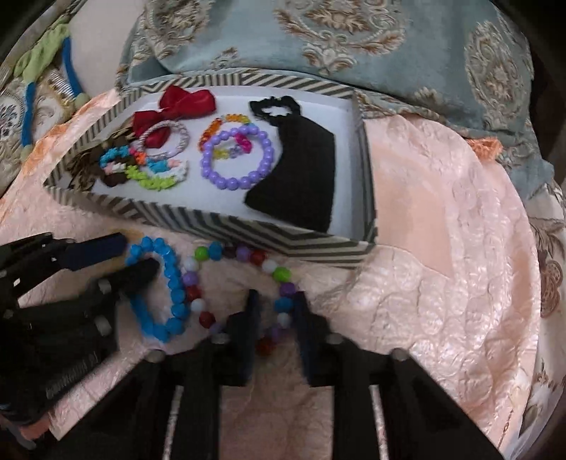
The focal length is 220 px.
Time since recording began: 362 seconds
(1) Need depth of the point at (294, 417) from the camera. A rough figure will do. Answer in a sentence.
Solution: The image puts the point at (294, 417) at a depth of 9 cm.
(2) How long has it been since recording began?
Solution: 362 seconds
(3) From where the camera sits, does the striped box at (247, 230) lie nearer than the point at (162, 155)?
Solution: yes
(4) is the point at (431, 92) behind the point at (176, 249) depth-wise
Solution: yes
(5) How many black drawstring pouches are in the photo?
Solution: There is one black pouch.
(6) Does the point at (372, 87) sit beyond the 11 cm mark from the camera?
Solution: yes
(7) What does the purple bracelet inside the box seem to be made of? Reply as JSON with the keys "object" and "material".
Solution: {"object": "purple bracelet", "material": "beads"}
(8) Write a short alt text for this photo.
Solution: Black gripper fingers reach toward beaded jewellery on a pale pink cover, beside a striped box of accessories.
